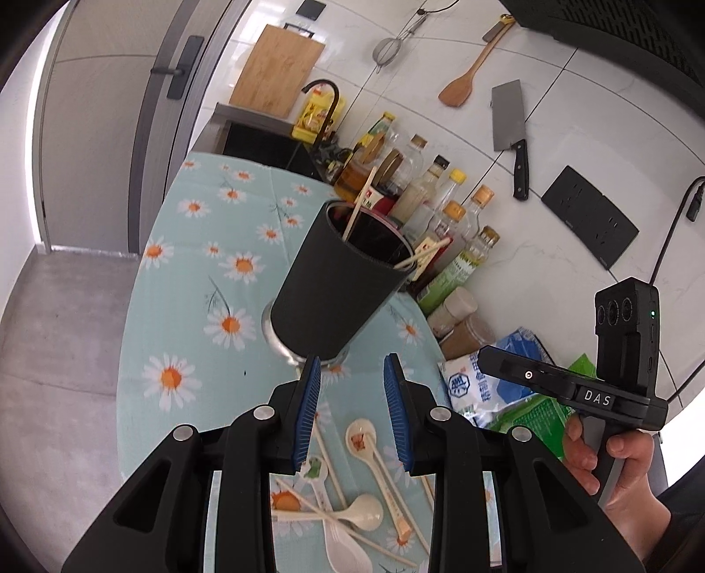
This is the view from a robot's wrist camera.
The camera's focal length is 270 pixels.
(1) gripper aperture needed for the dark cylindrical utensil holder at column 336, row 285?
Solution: About 0.095 m.
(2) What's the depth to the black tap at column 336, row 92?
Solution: About 0.780 m.
